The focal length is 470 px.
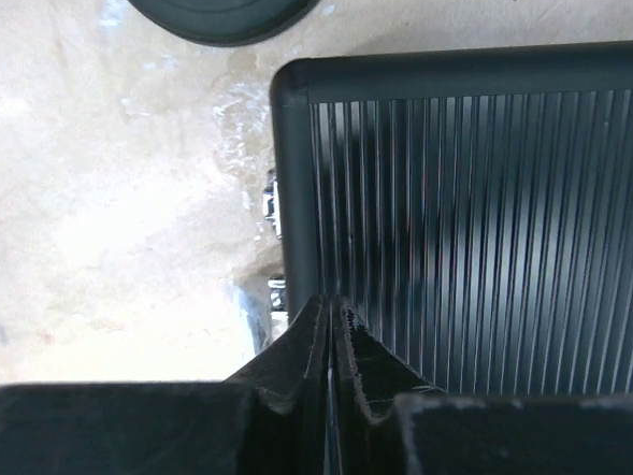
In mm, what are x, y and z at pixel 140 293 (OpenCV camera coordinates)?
(-94, 30, 252)

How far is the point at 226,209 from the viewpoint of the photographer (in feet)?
0.761

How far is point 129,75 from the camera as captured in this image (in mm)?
220

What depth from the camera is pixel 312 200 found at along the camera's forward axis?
15.7 cm

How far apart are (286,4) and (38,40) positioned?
121 mm

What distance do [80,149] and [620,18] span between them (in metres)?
0.249

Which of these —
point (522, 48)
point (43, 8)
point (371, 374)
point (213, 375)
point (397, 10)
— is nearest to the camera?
point (371, 374)

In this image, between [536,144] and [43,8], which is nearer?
[536,144]

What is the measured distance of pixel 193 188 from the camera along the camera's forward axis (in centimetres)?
23.1

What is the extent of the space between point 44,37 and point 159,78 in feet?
0.187

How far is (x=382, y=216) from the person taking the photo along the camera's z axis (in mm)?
157

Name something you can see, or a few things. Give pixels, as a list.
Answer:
- latch (274, 205)

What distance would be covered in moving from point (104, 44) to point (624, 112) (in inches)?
8.38

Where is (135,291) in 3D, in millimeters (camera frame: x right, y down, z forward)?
(-97, 29, 252)

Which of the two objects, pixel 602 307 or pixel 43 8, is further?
pixel 43 8

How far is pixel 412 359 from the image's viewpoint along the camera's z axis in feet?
0.555

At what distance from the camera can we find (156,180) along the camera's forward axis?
0.764ft

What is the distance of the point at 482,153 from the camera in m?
0.147
